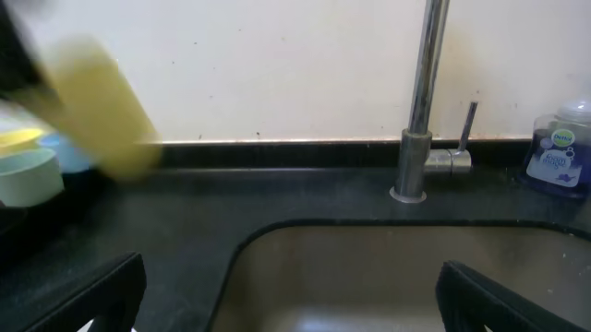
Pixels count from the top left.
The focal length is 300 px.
Given point (193, 169) and point (77, 187), return the one closer to the camera. Answer in JSON. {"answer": "point (77, 187)"}
Could you check if point (343, 148) is closer to the camera than 1 m? Answer in JSON. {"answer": true}
Is point (218, 96) less than 0.95 m out from the lens? Answer in JSON. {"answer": true}
